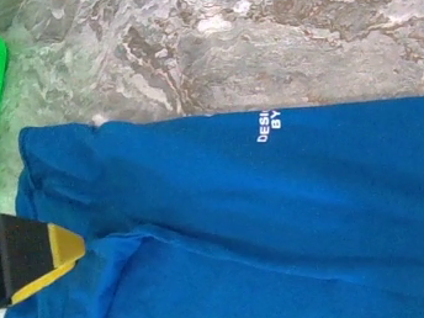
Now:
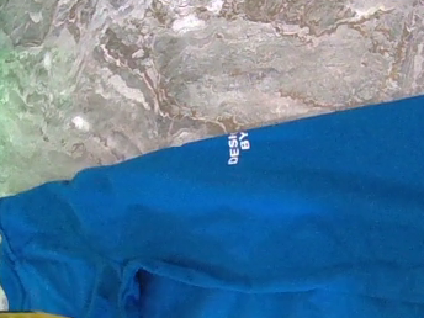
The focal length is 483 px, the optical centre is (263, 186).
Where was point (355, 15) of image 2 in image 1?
[388, 21]
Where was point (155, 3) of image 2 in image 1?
[181, 2]
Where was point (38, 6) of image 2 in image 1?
[60, 3]
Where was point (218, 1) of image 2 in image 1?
[246, 3]
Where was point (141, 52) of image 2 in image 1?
[164, 52]
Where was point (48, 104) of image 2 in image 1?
[68, 101]
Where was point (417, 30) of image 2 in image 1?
out of view
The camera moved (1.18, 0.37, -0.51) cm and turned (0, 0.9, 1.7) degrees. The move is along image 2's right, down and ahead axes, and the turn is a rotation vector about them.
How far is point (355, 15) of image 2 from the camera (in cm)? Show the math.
Same point in image 1: (388, 21)
Lens distortion: small
Corrected for the turn = (388, 21) rotated by (0, -0.9, -1.7) degrees = (375, 18)
Parallax in x = 375 - 355 = 20 px
Pixels from centre = 375 - 263 = 112 px
Depth = (focal length * move right - pixels from centre * move ahead) / parallax = (483 * 1.18 - 112 * (-0.51)) / 20 = (569.94 - (-57.12)) / 20 = 627.06 / 20 = 31.4 cm
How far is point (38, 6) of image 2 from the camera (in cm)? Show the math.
Same point in image 1: (60, 3)
Lens distortion: small
Corrected for the turn = (60, 3) rotated by (0, -0.9, -1.7) degrees = (46, 8)
Parallax in x = 46 - 38 = 8 px, too small to triangulate
Depth ≈ 55.7 cm
